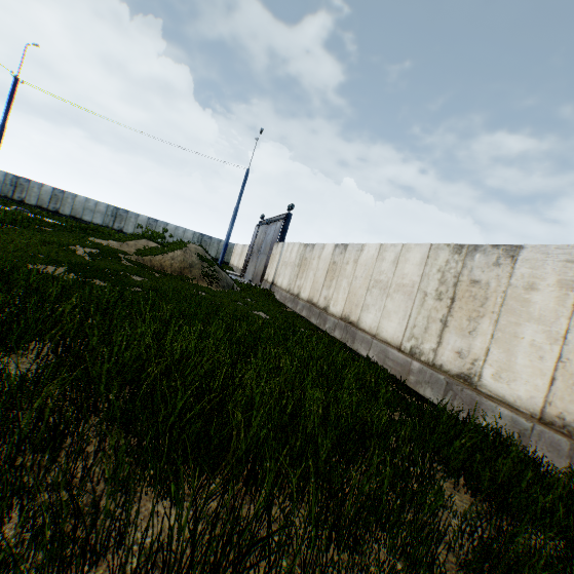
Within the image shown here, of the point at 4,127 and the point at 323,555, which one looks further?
the point at 4,127

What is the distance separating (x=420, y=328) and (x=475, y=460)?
422cm

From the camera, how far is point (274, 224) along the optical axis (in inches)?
1088

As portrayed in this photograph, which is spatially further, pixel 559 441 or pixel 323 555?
pixel 559 441

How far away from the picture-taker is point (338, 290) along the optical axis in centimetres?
1302

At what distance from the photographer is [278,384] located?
4.85 m

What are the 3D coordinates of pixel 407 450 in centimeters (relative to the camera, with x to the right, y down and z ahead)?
(149, 202, 414)

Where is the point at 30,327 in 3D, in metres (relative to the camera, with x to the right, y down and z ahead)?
(-3.16, 0.49, 4.10)

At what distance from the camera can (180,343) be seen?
471cm

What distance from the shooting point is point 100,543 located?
1990 millimetres

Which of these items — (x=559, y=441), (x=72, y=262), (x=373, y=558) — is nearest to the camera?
(x=373, y=558)

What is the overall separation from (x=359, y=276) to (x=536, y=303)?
6257 mm

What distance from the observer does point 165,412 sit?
350 cm

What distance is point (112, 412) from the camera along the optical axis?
2882 millimetres

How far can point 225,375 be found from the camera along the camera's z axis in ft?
15.1

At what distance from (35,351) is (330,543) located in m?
4.24

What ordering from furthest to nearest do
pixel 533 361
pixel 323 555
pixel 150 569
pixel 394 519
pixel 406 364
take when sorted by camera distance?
pixel 406 364 > pixel 533 361 > pixel 394 519 > pixel 323 555 > pixel 150 569

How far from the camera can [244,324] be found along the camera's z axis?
814 centimetres

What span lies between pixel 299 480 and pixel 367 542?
2.35ft

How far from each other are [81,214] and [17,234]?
33514 mm

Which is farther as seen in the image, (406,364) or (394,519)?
(406,364)

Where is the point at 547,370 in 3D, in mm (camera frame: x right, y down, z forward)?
(4236, 1346, 5349)

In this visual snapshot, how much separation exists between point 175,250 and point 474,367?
48.2 ft
